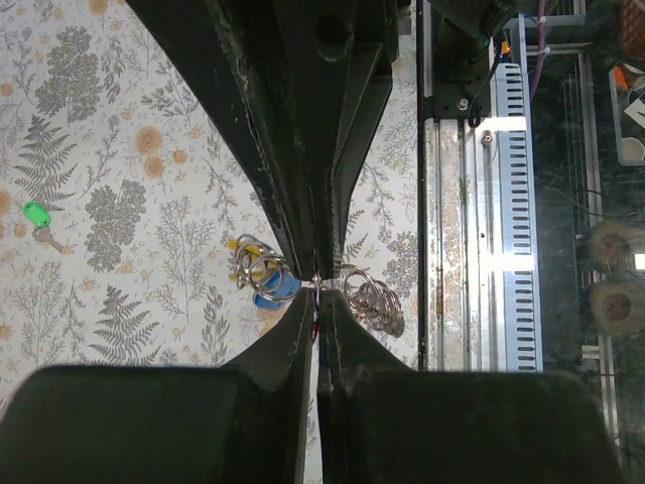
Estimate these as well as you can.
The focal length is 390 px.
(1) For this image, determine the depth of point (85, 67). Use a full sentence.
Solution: The distance between the camera and point (85, 67) comes out to 0.571 m.
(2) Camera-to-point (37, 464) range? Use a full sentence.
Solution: Relative to the camera, point (37, 464) sits at a depth of 0.029 m.
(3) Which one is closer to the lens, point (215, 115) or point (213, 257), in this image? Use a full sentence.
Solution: From the camera's viewpoint, the closer of point (215, 115) and point (213, 257) is point (215, 115).
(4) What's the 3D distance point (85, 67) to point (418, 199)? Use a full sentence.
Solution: Going straight from point (85, 67) to point (418, 199) covers 0.521 m.
